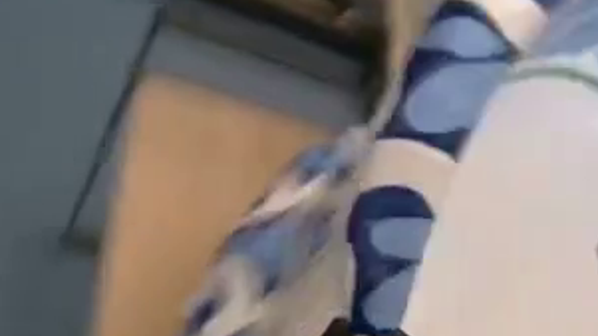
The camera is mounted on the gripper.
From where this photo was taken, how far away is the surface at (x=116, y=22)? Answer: Around 19.4 inches.
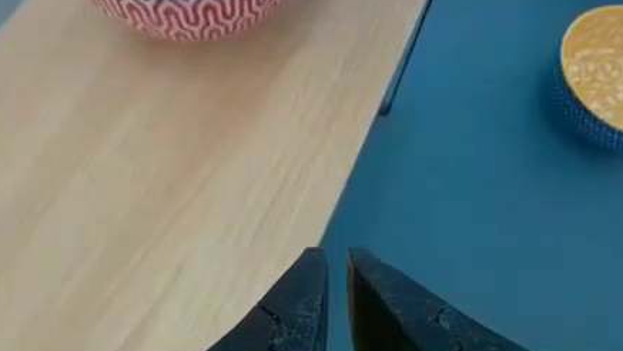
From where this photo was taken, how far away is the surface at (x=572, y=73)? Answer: Around 16.4 inches.
